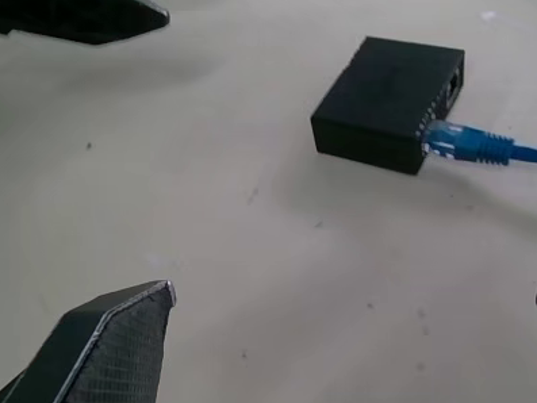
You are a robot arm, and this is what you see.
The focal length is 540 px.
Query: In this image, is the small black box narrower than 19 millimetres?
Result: Nope.
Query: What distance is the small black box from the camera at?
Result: The depth is 214 millimetres.
